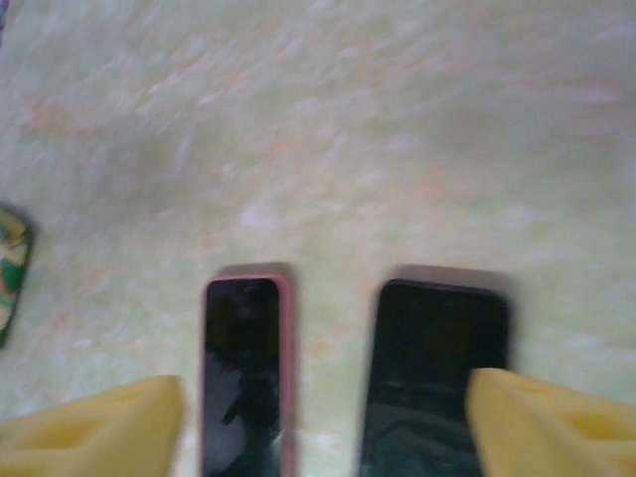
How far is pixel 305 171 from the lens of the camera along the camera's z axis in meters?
0.271

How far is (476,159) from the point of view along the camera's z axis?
0.219 m

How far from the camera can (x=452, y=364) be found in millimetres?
199

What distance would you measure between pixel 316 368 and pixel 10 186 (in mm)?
456

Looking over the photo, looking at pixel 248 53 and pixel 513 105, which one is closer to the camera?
pixel 513 105

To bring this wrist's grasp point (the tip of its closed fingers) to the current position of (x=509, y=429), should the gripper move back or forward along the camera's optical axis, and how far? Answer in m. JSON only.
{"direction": "back", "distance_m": 0.019}

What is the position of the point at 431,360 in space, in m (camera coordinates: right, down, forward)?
(0.059, 0.064, 0.205)

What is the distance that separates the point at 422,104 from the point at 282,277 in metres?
0.142

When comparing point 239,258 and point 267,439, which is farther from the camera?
point 239,258

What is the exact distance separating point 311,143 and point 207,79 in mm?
129

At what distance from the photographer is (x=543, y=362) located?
191mm

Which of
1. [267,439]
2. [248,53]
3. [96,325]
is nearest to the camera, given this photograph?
[267,439]

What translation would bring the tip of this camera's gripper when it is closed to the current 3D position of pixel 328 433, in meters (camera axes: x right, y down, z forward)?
(0.003, 0.083, 0.144)

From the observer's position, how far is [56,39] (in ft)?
1.516

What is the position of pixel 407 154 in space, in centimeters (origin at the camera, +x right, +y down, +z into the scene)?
(5.4, -5.2, 23.8)

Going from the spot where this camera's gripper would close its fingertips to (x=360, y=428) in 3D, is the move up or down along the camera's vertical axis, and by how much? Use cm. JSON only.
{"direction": "down", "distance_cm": 7.2}

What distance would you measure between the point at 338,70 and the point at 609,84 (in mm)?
159

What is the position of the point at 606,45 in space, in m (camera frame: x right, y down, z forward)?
(0.147, -0.100, 0.197)

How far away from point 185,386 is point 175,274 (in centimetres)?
8.7

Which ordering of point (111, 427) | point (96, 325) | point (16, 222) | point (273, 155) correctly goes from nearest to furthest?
1. point (111, 427)
2. point (273, 155)
3. point (96, 325)
4. point (16, 222)

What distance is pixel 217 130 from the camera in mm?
316

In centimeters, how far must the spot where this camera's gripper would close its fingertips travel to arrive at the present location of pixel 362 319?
14.7

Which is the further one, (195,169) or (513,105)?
(195,169)

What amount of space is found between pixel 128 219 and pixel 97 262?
0.056m

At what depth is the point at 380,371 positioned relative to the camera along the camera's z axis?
0.217 m

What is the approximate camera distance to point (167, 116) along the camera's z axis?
347 mm

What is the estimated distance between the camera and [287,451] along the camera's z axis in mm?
245
